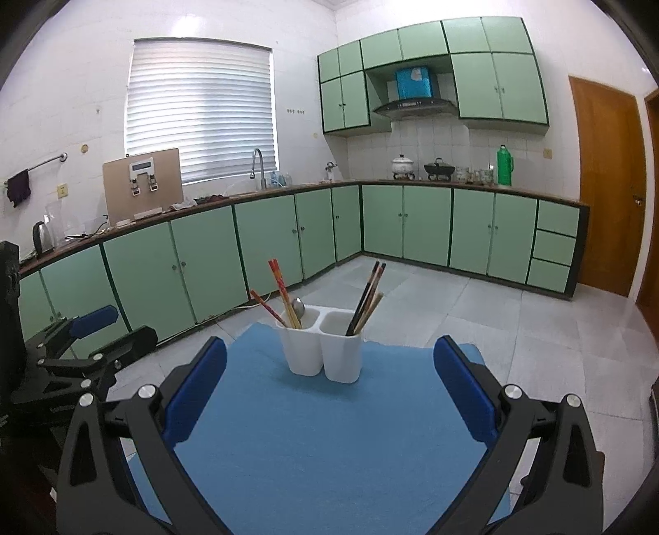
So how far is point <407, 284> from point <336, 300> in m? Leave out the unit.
0.60
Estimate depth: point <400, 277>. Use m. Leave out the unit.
2.10
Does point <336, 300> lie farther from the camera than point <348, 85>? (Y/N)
N
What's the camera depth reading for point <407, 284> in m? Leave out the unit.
1.96
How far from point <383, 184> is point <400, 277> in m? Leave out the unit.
0.89
